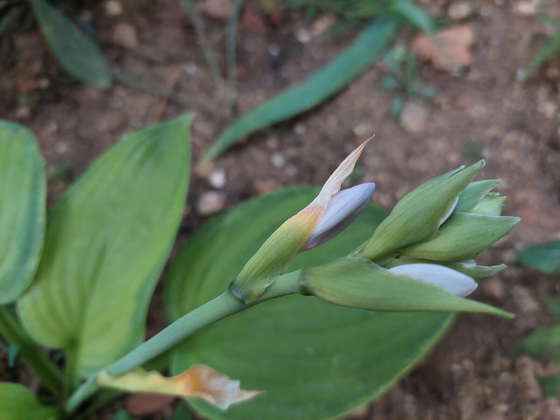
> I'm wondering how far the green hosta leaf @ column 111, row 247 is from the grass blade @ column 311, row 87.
13.9 centimeters.
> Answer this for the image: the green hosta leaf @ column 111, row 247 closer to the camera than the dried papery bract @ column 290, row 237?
Nope.
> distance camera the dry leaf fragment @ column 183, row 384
12.8 centimeters.
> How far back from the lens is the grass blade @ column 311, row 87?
27.9 centimeters.
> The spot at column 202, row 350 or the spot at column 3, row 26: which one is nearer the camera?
The spot at column 202, row 350.
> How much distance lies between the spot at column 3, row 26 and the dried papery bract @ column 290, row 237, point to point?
22.9 centimeters.
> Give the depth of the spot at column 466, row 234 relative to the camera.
10.4 centimeters.
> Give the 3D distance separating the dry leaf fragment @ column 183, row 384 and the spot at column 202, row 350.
5.6 centimeters.
